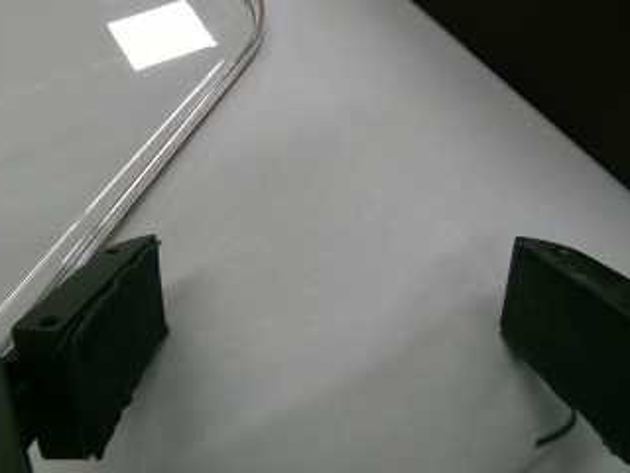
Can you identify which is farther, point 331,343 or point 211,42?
point 211,42

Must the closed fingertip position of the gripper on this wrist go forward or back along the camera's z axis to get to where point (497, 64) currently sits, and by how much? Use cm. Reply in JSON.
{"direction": "forward", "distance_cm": 2.6}

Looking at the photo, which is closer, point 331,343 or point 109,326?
point 109,326

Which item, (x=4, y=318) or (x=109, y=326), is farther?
(x=4, y=318)

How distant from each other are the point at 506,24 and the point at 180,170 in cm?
10.7

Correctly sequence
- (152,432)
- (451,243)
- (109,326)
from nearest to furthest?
(109,326), (152,432), (451,243)

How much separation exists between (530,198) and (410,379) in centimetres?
6.2

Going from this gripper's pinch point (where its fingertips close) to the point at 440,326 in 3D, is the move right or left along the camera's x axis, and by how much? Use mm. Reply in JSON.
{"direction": "right", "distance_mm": 25}

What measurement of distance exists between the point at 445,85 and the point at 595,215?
59mm

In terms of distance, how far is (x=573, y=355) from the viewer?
7.4 centimetres

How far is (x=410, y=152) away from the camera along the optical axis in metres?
0.13

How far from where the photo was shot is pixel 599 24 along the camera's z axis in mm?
109

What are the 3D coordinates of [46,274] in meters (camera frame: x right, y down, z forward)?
(-0.069, 0.010, 0.105)

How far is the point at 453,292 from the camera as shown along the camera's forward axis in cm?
10.7

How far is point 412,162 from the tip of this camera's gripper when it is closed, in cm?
3.9

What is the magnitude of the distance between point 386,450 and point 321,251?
1.89 inches

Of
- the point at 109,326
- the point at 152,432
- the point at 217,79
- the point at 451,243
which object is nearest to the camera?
the point at 109,326

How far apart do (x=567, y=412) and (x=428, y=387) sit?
3.0 cm

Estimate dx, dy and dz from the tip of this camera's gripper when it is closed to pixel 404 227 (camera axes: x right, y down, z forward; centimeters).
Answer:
(1.9, -1.0, 0.1)

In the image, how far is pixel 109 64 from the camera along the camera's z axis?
0.461 feet

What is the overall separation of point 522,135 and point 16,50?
170 millimetres

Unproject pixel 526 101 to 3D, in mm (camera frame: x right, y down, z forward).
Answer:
(67, -43, 137)

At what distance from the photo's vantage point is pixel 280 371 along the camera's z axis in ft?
0.32

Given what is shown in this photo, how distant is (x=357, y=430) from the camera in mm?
92

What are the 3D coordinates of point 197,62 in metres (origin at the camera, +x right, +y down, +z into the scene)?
(-0.040, -0.059, 0.142)

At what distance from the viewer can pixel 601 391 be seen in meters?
0.07

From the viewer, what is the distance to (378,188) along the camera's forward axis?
121 millimetres
